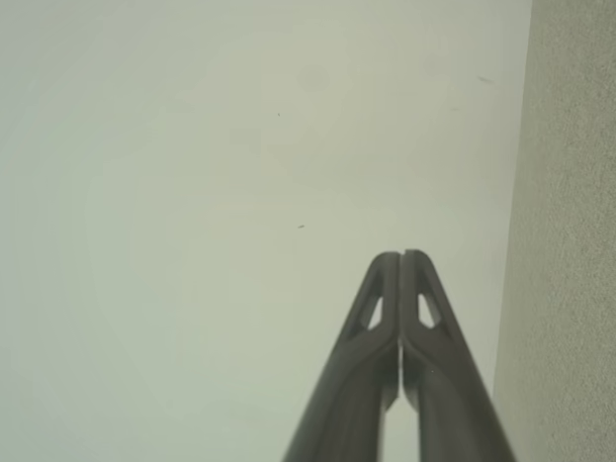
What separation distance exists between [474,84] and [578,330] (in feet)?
1.09

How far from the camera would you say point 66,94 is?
1.819ft

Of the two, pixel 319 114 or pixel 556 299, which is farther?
pixel 319 114

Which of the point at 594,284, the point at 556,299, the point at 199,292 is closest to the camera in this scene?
the point at 594,284

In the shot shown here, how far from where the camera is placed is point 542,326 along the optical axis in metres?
0.35

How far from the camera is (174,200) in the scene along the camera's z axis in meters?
0.59

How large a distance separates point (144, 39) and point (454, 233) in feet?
1.28

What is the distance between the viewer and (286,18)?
50.8 centimetres

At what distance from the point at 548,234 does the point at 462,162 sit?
23.3 cm

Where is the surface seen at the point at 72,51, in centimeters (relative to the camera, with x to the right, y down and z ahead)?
(-22.3, -17.4, 53.7)

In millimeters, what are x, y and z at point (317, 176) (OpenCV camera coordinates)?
(14, -63, 571)

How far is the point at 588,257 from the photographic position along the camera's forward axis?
0.26 metres

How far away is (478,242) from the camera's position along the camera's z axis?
1.939ft

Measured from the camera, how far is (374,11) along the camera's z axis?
501 mm

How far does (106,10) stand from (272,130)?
0.18 meters

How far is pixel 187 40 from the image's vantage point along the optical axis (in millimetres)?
525

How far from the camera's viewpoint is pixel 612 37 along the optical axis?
22.5 cm

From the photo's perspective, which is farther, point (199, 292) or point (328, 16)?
point (199, 292)

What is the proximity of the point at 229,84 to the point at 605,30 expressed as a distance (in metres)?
0.39

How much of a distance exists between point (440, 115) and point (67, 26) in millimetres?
377

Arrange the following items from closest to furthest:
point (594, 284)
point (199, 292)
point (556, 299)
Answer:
1. point (594, 284)
2. point (556, 299)
3. point (199, 292)

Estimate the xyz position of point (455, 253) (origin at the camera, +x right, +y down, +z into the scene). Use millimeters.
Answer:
(187, 28, 597)
